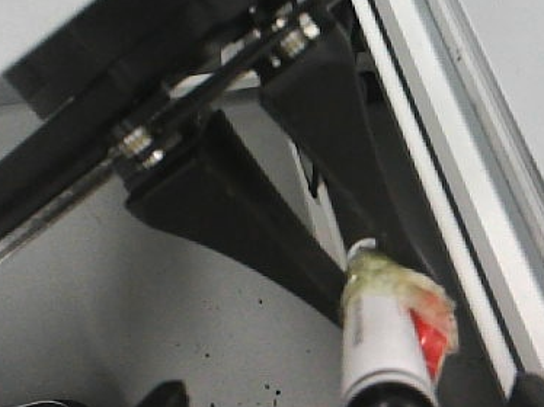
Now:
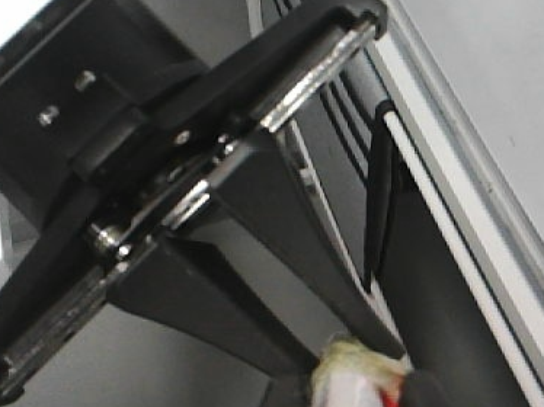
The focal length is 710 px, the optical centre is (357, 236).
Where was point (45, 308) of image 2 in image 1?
moved
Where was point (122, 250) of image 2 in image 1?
moved
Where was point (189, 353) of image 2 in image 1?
[122, 251]
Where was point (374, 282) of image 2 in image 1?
[321, 186]
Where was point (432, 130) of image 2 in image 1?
out of view
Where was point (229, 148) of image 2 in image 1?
moved
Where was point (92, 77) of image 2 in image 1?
moved
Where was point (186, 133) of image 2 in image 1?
moved
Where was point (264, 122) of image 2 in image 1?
moved
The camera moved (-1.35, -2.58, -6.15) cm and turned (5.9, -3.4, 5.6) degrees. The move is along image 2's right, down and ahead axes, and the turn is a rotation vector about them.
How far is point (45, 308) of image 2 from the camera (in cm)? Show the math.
Same point in image 1: it moved, so can't triangulate
Estimated depth ≈ 19.6 cm
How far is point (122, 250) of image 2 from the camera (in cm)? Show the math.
Same point in image 1: it moved, so can't triangulate
Estimated depth ≈ 18.4 cm
